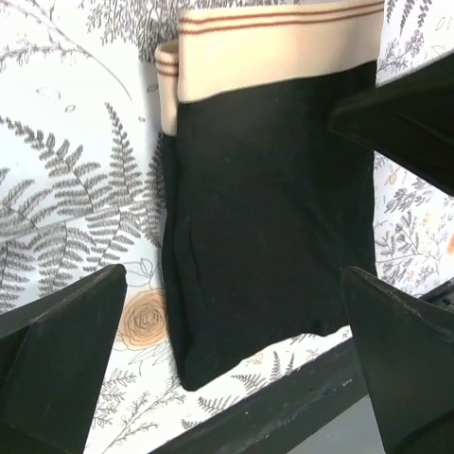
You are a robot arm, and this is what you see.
Question for the scene: gripper goes 5 cm ahead in its facing direction — is the beige waistband located at [230, 49] still beyond it? Answer: yes
Please find the distance between the black fabric located at [272, 205] and the gripper's fingertips. Report lengths in centimetres. Round it. Answer: 9 cm
